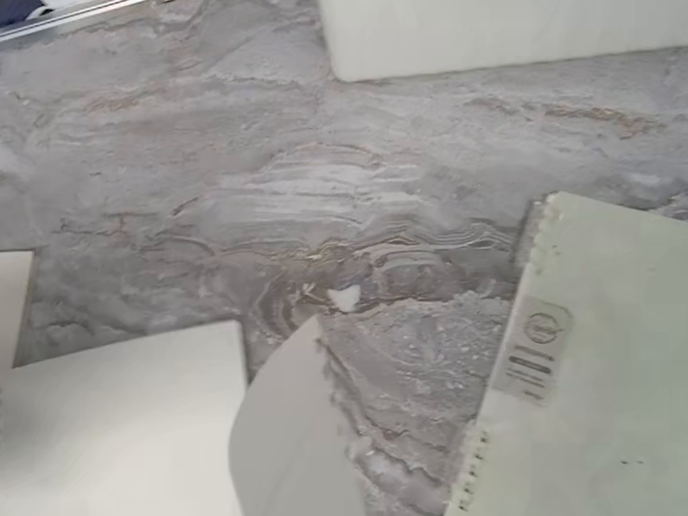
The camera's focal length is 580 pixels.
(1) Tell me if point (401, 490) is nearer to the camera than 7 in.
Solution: Nope
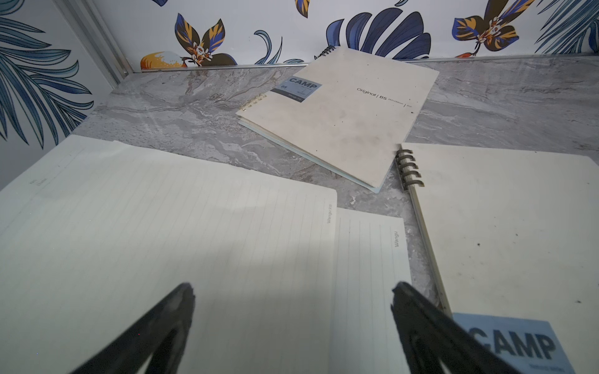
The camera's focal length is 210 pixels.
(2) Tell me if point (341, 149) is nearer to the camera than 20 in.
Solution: Yep
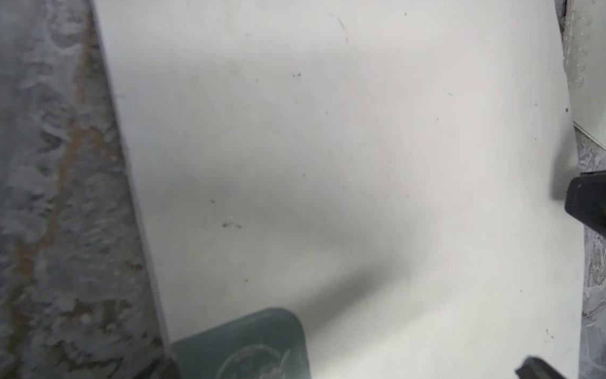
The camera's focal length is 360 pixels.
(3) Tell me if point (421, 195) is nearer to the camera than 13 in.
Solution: Yep
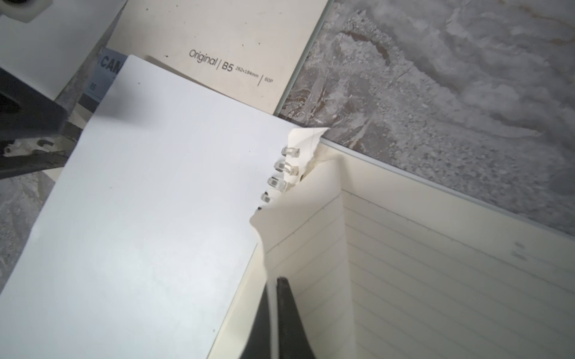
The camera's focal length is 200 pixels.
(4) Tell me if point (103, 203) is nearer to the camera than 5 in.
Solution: Nope
